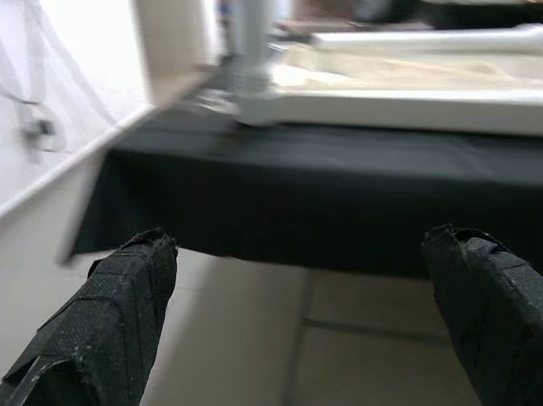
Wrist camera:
> Pixel (533, 400) is how far from the camera? No need to be exact. Spell it out.
six centimetres
> Estimate the camera's range to pixel (168, 107). No need to be exact. Spell it out.
fifty-two centimetres
> Q: distance between pixel (135, 399) and pixel (533, 400)? No need to be exact. Spell it out.
seven centimetres
> How far into the scene is pixel (354, 172), counting from the camera? No need to be exact. Spell it out.
thirty-five centimetres
> Looking at this photo, would you say pixel (138, 152) is nearer to the camera than pixel (135, 399)?
nope
> At what distance from the camera does pixel (500, 295) appear? No need to be exact. Spell it out.
seven centimetres
